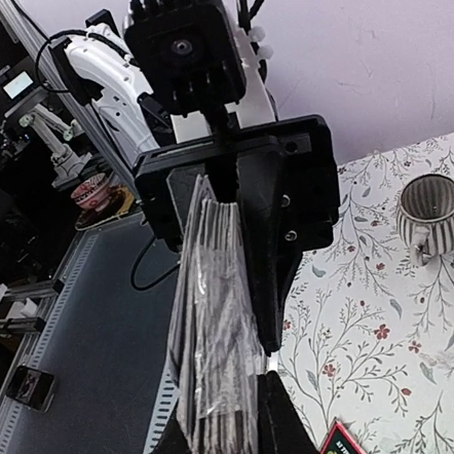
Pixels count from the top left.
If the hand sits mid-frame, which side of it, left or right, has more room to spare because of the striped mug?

Left

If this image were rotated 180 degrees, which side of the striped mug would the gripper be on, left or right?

Right

